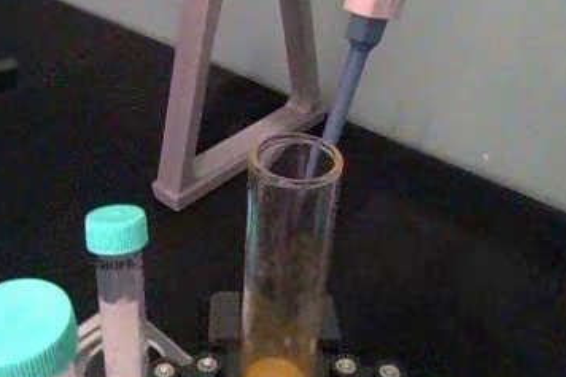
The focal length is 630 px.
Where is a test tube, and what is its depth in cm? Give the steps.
Position in the image: (280, 236)
Edges: (243, 284), (324, 288)
Size in the image = √((324 - 243)² + (288 - 284)²) = 81 px
Physical size ≈ 1.6 cm
Distance from the camera = focal length × physical size / size in the image = 630 × 1.6 / 81 = 12.4 cm
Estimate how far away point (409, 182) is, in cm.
44.2
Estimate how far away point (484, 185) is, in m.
0.438
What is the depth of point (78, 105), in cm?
53.0
